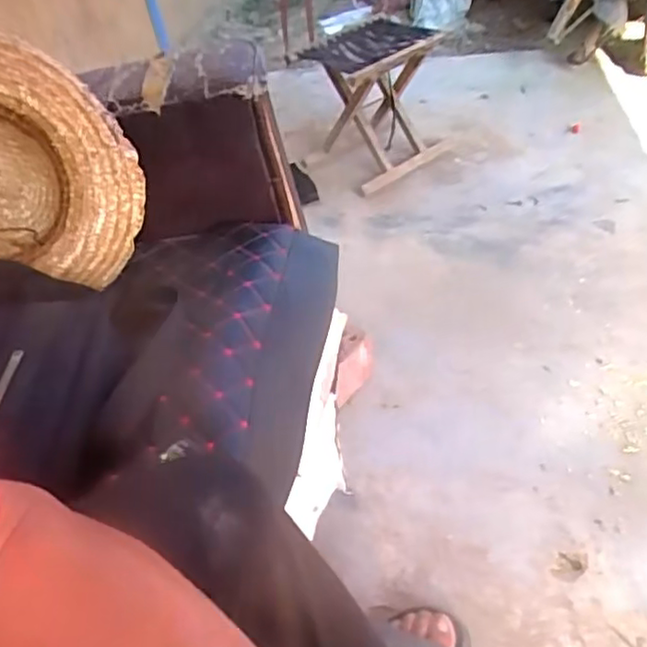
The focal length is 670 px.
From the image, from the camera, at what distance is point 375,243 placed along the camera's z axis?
1486 mm

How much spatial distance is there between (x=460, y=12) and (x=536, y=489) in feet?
7.223

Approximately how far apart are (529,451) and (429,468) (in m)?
0.151

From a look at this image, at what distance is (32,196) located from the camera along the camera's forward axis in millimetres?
949

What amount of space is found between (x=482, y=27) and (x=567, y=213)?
4.164 ft

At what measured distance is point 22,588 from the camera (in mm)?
299

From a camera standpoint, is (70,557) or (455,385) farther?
(455,385)

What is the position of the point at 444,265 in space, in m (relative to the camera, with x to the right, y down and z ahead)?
(0.249, -0.118, 1.383)

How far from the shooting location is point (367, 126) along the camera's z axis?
1.706m

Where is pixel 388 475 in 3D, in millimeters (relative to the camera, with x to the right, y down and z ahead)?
(97, 227, 1006)

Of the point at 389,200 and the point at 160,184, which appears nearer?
the point at 160,184

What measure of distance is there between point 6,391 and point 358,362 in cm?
56.8

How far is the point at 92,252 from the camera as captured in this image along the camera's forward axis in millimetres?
855

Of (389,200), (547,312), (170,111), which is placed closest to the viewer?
(170,111)

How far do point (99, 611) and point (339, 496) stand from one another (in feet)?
2.344

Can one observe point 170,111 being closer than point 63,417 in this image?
No

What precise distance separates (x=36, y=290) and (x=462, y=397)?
0.676 metres

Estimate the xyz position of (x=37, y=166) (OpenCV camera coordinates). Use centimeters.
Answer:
(-39.1, -21.4, 91.9)

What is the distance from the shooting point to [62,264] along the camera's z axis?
33.70 inches

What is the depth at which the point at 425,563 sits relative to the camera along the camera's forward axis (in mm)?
909

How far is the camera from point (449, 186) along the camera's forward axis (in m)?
1.604

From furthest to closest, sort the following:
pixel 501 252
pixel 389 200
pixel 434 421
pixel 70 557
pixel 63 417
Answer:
pixel 389 200 → pixel 501 252 → pixel 434 421 → pixel 63 417 → pixel 70 557

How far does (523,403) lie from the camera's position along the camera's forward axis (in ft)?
3.549
